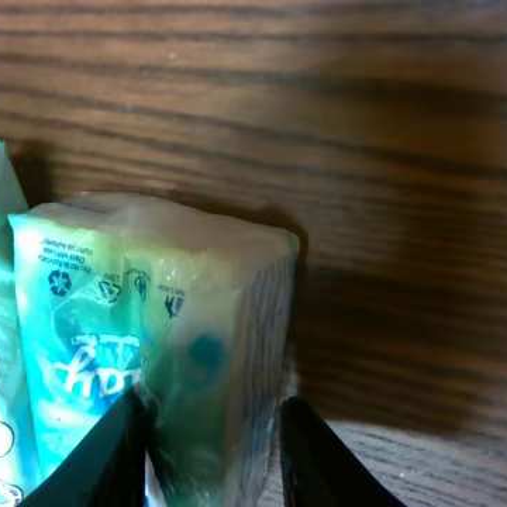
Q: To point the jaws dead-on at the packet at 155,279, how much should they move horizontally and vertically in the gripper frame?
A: Left: 1.1 centimeters, up: 3.5 centimeters.
